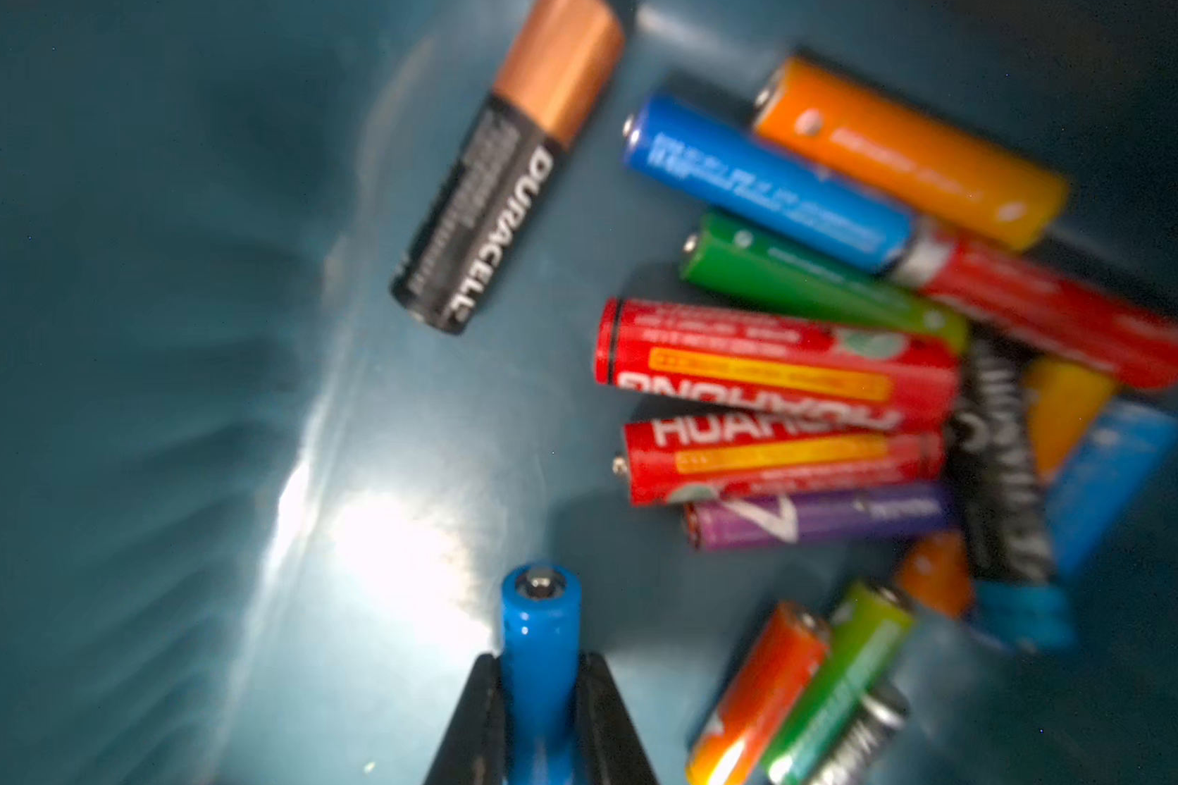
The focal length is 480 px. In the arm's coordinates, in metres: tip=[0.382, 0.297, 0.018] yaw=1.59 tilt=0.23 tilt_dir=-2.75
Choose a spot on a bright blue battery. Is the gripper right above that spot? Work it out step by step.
Bright blue battery: at (541, 610)
Where the gripper would land: (528, 682)
Error right in the image ~ 0.003 m
Error up in the image ~ 0.023 m
Image right, in the arm's axes = (cos(yaw), sin(yaw)) = (cos(1.59), sin(1.59)) = (-0.019, 1.000)
Image up, in the arm's axes = (-sin(yaw), cos(yaw)) = (-1.000, -0.019)
Move = error right * image right + error up * image up = 0.003 * (-0.019, 1.000) + 0.023 * (-1.000, -0.019) = (-0.023, 0.003) m
New position = tip + move = (0.382, 0.297) + (-0.023, 0.003) = (0.359, 0.300) m
Length of the move = sqrt((-0.023)**2 + 0.003**2) = 0.023 m
Lined up (within 0.02 m)? 0.023 >= 0.02, so no
